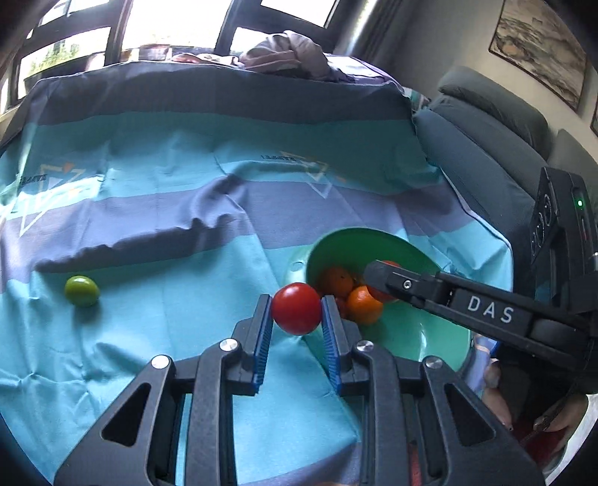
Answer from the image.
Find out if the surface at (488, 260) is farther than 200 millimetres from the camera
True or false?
True.
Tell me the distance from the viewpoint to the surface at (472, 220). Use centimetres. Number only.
52.8
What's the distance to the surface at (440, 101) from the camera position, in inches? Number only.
29.5
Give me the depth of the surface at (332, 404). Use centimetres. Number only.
15.8
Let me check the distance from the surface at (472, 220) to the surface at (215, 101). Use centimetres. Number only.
76.7
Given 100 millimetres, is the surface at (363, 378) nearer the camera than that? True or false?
True.
